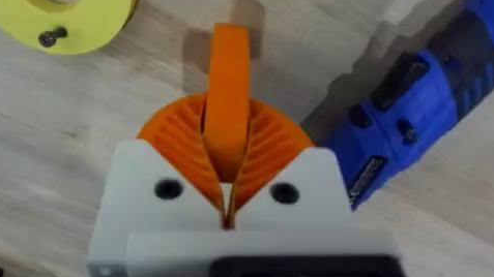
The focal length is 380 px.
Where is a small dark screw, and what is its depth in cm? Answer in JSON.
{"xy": [50, 36], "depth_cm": 20.1}
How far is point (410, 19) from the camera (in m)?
0.216
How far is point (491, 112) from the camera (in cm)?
24.4
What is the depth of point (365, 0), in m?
0.212
